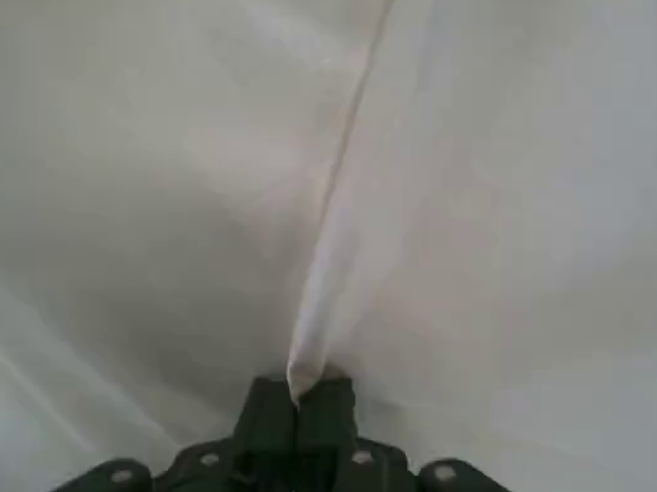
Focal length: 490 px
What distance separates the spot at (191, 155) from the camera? Approximately 15.3 centimeters.
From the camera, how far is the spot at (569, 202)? Looks like 16.7 centimeters.
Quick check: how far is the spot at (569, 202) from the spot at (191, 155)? Roughly 12.7 centimeters in a straight line.
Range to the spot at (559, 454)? Approximately 18.0 centimeters.
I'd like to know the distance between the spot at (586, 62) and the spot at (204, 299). My estimate is 14.9 centimeters.
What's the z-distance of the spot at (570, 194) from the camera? About 16.7 centimeters.
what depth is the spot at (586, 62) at That's 16.2 centimeters.
